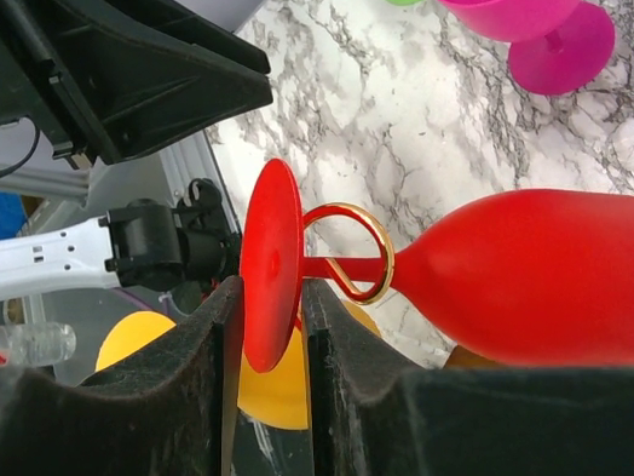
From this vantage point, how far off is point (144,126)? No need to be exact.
23 centimetres.
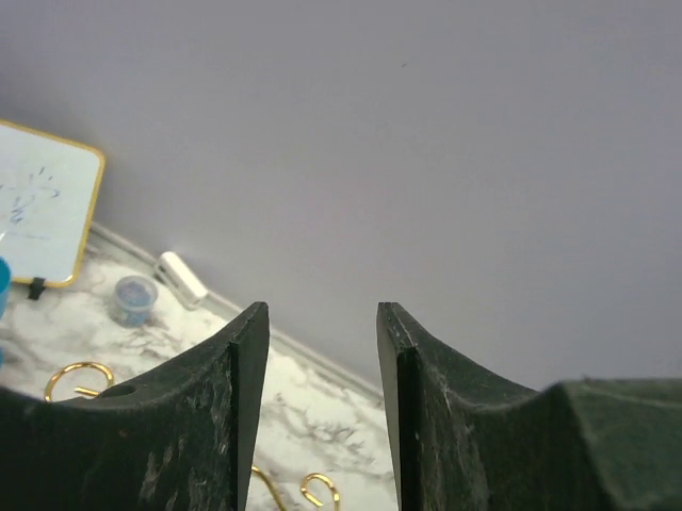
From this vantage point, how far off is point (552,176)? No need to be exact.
52 centimetres.
